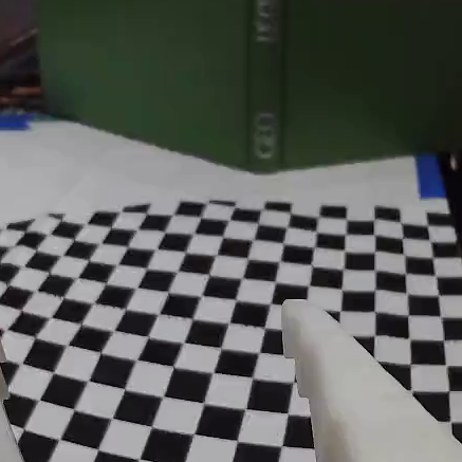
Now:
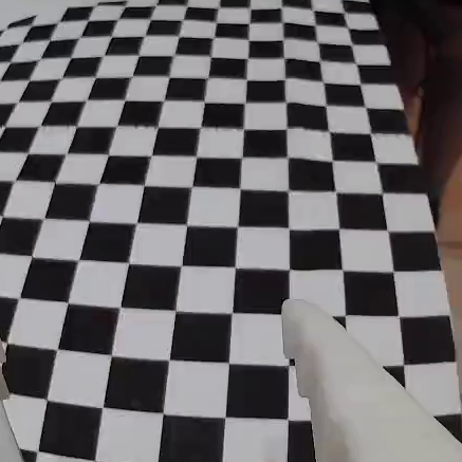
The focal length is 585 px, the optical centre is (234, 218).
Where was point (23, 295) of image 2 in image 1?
[147, 459]
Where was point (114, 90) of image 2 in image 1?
[228, 291]
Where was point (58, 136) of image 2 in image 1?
[178, 328]
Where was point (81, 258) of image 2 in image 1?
[200, 435]
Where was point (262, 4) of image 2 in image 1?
[357, 216]
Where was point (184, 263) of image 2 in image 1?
[287, 446]
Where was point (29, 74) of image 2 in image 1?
[147, 264]
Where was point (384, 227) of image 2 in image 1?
[450, 420]
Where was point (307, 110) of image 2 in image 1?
[393, 320]
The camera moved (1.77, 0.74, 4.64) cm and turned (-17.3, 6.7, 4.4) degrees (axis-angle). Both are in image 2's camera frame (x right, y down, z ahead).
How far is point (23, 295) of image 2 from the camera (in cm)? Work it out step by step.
Match in image 1: (147, 459)
Lens distortion: too large to triangulate
Depth by eye ≈ 20.6 cm
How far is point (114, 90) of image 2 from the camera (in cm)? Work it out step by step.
Match in image 1: (228, 291)
Lens distortion: too large to triangulate
Depth by eye ≈ 28.8 cm
